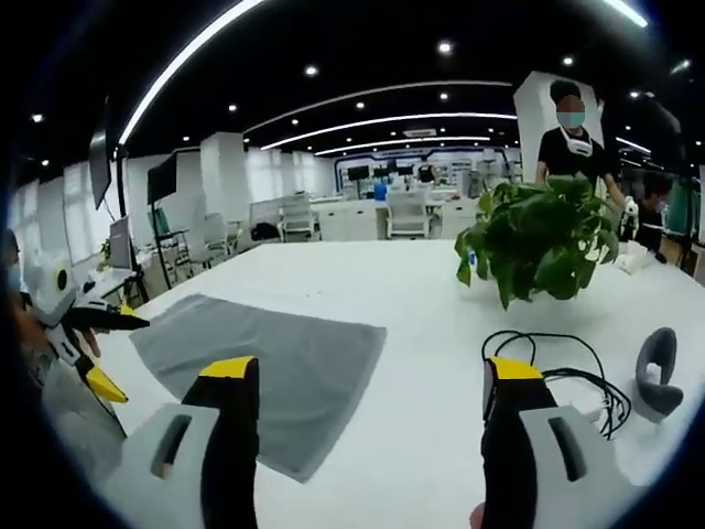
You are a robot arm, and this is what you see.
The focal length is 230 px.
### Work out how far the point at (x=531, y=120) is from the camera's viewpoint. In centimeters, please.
249.1 centimeters

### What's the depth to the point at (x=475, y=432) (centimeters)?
21.0 centimeters

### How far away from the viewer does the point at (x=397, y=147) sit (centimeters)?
580.3 centimeters

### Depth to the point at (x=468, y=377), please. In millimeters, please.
307 millimeters

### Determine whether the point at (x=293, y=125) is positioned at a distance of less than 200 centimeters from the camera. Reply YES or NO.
NO

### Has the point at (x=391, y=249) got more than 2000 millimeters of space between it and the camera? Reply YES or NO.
NO

